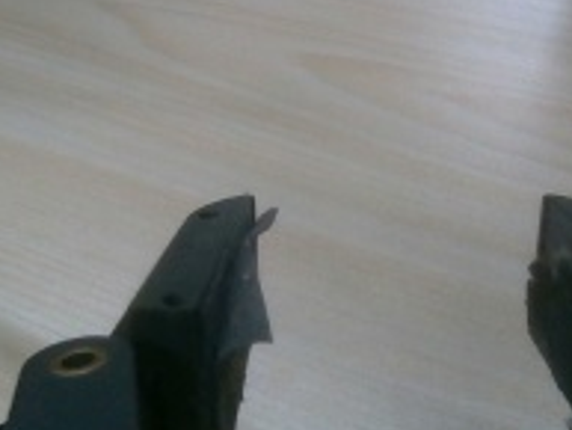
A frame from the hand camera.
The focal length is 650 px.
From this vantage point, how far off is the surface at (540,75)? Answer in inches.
approx. 7.8 inches
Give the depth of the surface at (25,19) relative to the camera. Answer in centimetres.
approx. 24.7 centimetres
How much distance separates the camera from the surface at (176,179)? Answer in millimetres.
approx. 189 millimetres
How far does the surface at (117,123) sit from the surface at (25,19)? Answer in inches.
approx. 2.9 inches
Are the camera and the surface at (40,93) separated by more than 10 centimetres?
yes
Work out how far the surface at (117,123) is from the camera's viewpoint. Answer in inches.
approx. 8.1 inches
